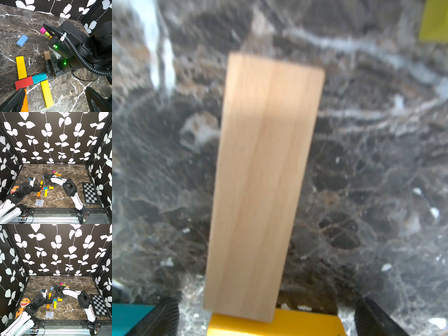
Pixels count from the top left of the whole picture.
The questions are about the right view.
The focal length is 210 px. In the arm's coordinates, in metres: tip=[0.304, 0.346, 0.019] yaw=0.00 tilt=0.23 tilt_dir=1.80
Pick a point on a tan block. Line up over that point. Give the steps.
Tan block: pixel (260, 178)
Spot straight below the gripper: (266, 306)
Offset right in the picture ~ -0.002 m
Offset up in the picture ~ 0.059 m
Picture right, in the arm's axes = (cos(yaw), sin(yaw)) = (cos(0.00), sin(0.00)) = (1.000, 0.000)
Picture up, in the arm's axes = (-sin(yaw), cos(yaw)) = (0.000, 1.000)
Move = offset right * picture right + offset up * picture up = -0.002 * (1.000, 0.000) + 0.059 * (0.000, 1.000) = (-0.002, 0.059) m
Target = tip + move = (0.304, 0.346) + (-0.002, 0.059) = (0.302, 0.405) m
Length of the move = sqrt((-0.002)**2 + 0.059**2) = 0.059 m
Lined up already (within 0.02 m)? 0.059 >= 0.02, so no
